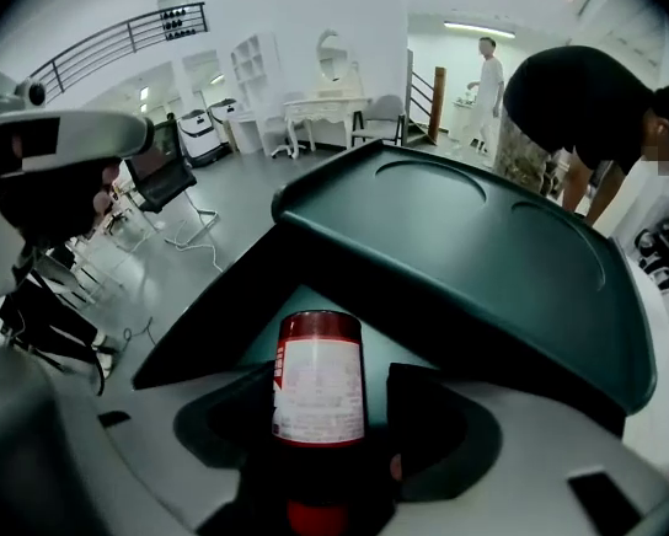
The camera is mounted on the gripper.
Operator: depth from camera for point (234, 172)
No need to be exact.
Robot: About 2.43 m
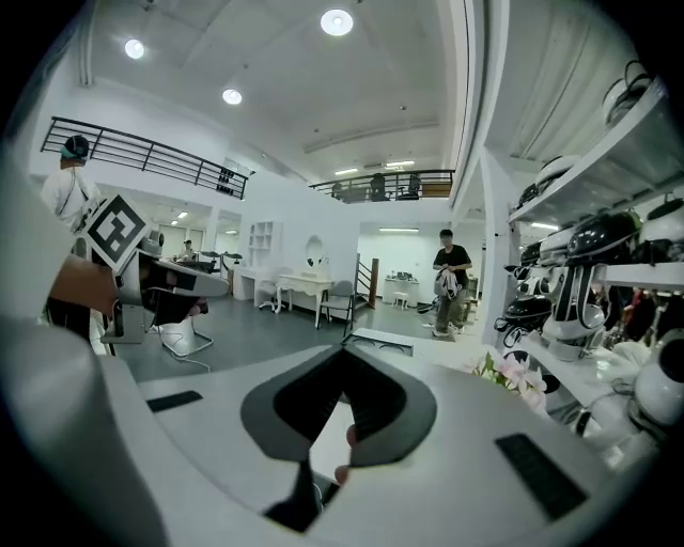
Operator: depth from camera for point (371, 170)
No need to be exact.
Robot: About 6.93 m
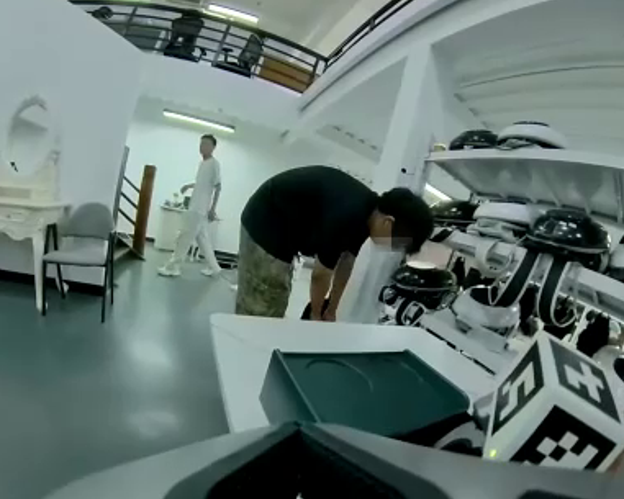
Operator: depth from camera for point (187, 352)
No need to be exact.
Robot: About 1.48 m
